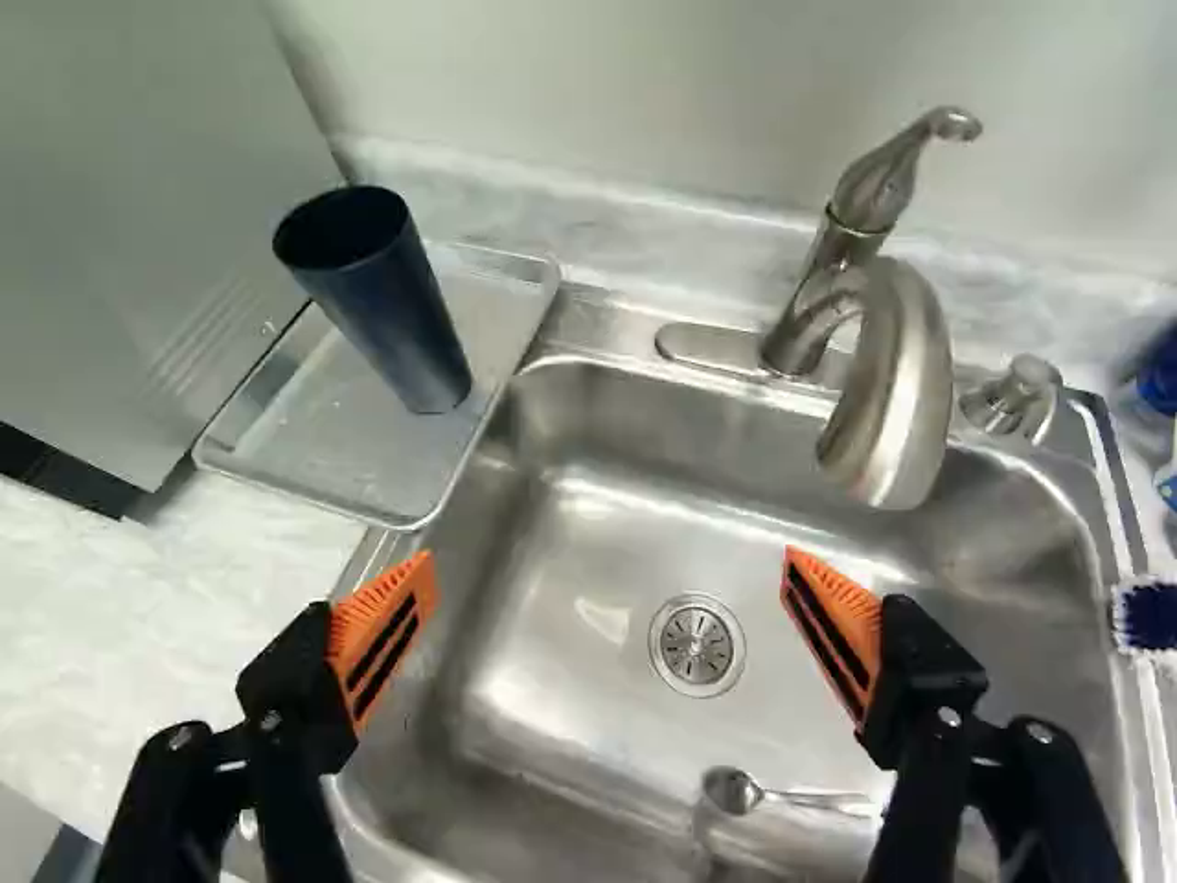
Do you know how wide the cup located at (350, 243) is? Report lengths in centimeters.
7.7
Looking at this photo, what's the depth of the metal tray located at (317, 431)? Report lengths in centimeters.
41.1
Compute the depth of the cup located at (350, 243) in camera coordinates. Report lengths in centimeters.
32.4
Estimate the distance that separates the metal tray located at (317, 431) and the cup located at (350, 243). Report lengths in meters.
0.179
